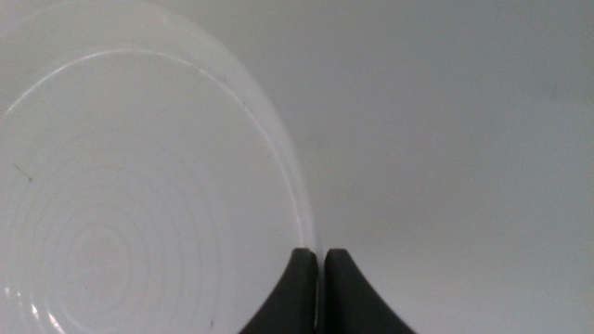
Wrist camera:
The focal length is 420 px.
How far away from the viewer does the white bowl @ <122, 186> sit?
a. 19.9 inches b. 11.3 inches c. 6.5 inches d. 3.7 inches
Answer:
c. 6.5 inches
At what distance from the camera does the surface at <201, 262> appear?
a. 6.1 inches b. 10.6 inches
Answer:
a. 6.1 inches
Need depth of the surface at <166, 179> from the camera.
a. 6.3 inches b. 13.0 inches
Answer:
a. 6.3 inches
